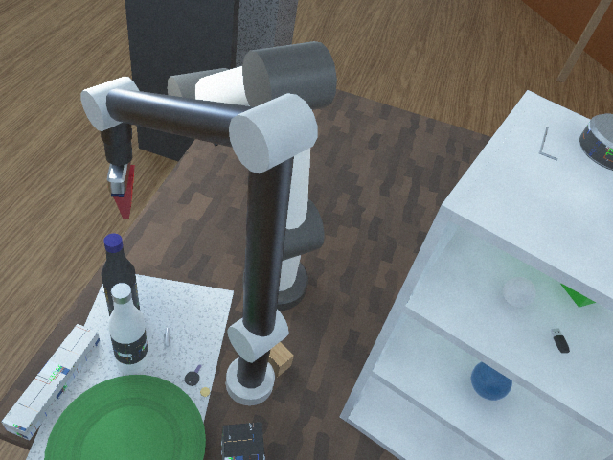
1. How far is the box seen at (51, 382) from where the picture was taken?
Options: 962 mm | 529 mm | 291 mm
962 mm
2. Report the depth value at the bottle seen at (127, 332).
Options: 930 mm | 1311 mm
930 mm
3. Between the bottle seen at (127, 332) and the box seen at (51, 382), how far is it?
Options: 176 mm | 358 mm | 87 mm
176 mm
